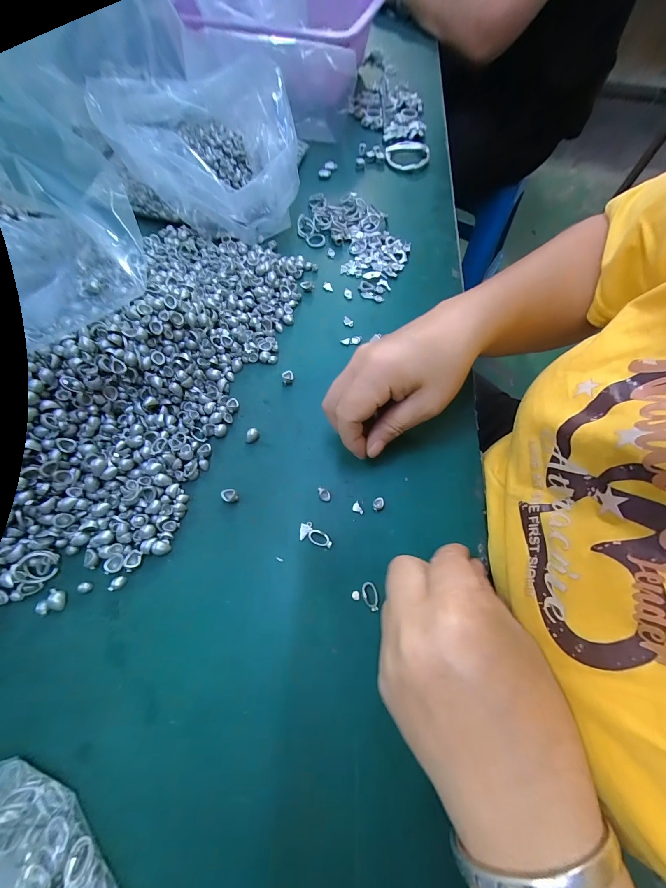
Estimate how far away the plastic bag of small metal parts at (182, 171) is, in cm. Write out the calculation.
Edges: (93, 124), (294, 124)
Actual size ≈ 22.5 cm
Size in pixels = 294 − 93 = 201 px
Focal length ≈ 320 px
Distance from the camera = focal length × actual size / size in pixels = 320 × 22.5 / 201 = 35.8 cm
